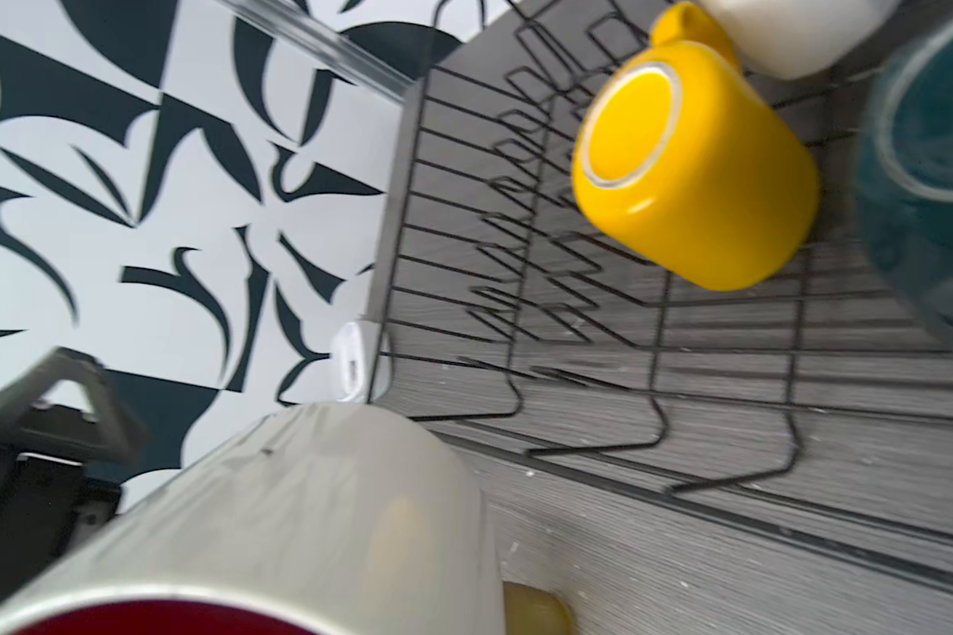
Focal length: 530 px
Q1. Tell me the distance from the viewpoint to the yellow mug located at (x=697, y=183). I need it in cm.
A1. 21.8 centimeters.

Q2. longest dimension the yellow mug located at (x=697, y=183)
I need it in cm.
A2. 11.8 centimeters.

